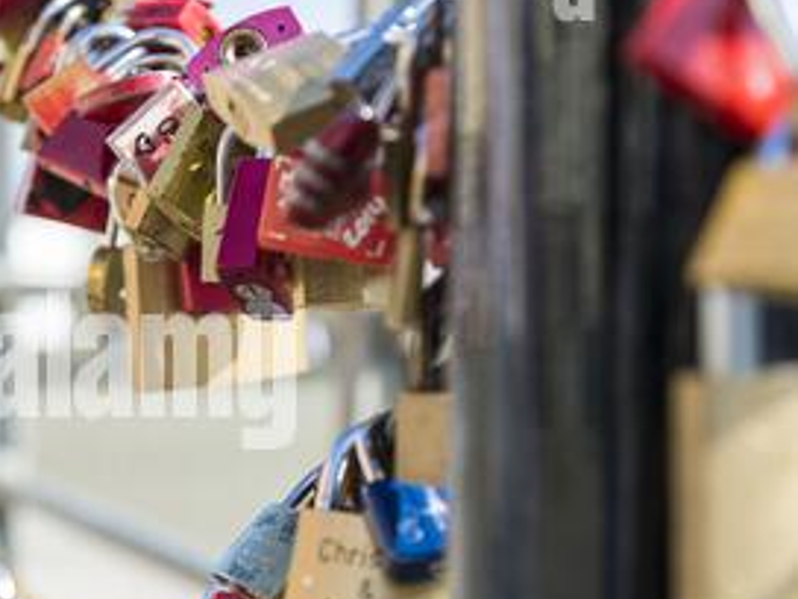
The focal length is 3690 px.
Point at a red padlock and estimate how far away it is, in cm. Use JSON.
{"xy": [332, 236], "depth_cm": 117.2}
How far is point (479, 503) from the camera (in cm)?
100.9
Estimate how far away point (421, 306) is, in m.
1.116
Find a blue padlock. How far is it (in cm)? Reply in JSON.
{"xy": [403, 515], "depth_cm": 113.3}
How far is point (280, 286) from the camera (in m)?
1.259
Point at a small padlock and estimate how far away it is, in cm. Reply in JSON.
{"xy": [244, 248], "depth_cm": 123.0}
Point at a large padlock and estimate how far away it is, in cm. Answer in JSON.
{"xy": [356, 579], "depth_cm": 114.5}
